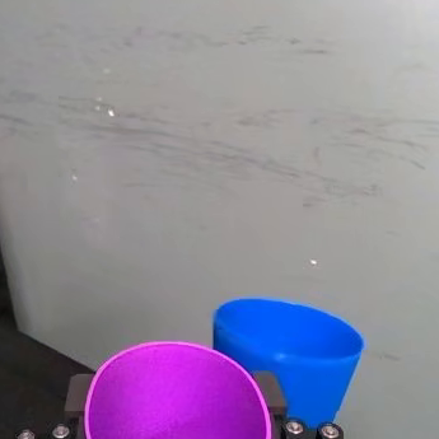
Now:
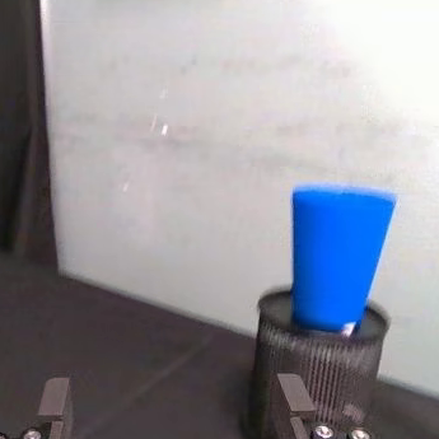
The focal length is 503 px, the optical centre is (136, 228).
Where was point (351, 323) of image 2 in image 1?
out of view
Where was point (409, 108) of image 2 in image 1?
[400, 102]
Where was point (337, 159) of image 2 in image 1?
[311, 161]
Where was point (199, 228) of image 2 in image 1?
[155, 230]
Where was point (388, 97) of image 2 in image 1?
[375, 86]
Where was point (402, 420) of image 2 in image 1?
out of view
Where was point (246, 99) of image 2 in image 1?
[201, 81]
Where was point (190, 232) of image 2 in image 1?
[145, 234]
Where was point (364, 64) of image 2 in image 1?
[345, 41]
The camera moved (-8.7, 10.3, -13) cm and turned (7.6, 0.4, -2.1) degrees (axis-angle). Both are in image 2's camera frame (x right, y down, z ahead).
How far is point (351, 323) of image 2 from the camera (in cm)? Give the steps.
In image 1: out of view, so can't triangulate
Estimated depth ≈ 31.6 cm
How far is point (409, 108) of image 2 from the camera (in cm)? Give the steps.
In image 1: (400, 102)
Lens distortion: small
With the camera's turn undone = (400, 102) rotated by (-7.6, -0.4, 2.1) degrees = (393, 181)
Shift in y = 181 − 108 = 73 px
Pixels from centre = 181 − 228 = -47 px
Depth = (focal length × move down − pixels from centre × move ahead) / shift = (503 × 10.3 − (-47) × (-13)) / 73 = (5180.9 − 611) / 73 = 4569.9 / 73 = 62.6 cm
